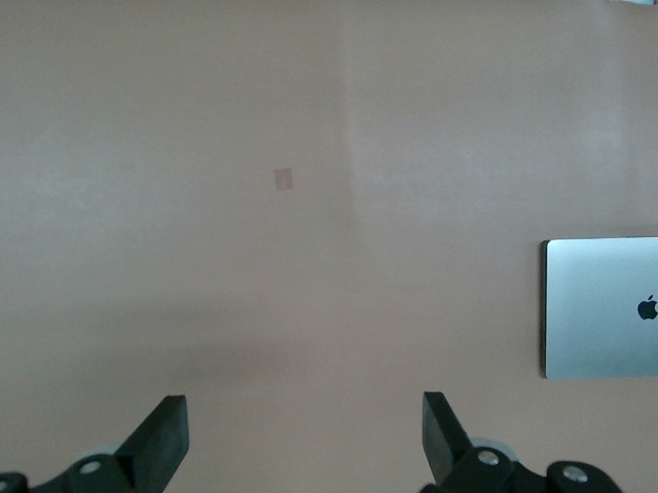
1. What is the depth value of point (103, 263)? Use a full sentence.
The depth of point (103, 263) is 57.3 cm.
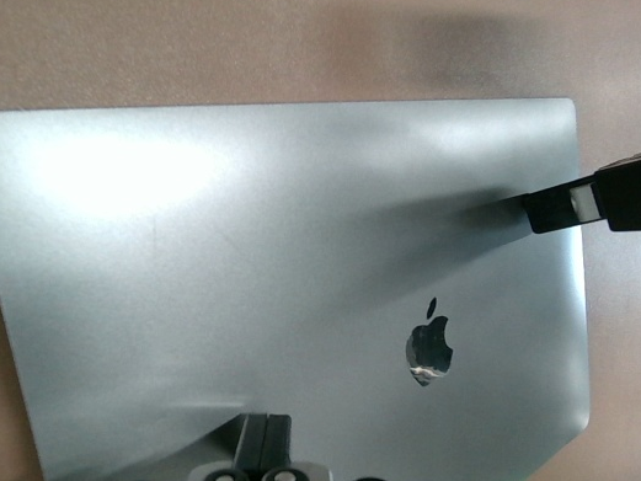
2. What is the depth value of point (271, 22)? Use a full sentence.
The depth of point (271, 22) is 17.4 cm.
